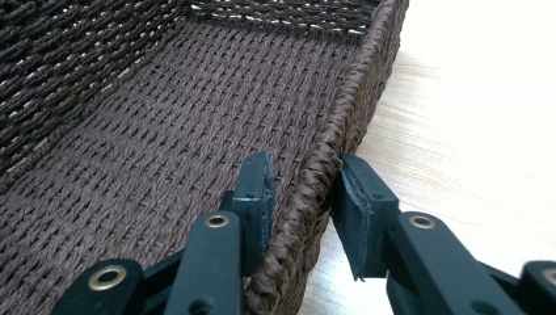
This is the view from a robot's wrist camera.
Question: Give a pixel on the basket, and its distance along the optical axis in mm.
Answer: (315, 190), 85 mm

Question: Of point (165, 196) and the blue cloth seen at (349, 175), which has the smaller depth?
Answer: I don't see the blue cloth anywhere in the frame.

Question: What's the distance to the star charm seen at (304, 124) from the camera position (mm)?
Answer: I can't tell, because I don't see any star charm.

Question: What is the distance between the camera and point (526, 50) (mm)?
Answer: Roughly 266 mm.

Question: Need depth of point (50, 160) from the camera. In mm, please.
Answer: Depth: 241 mm.

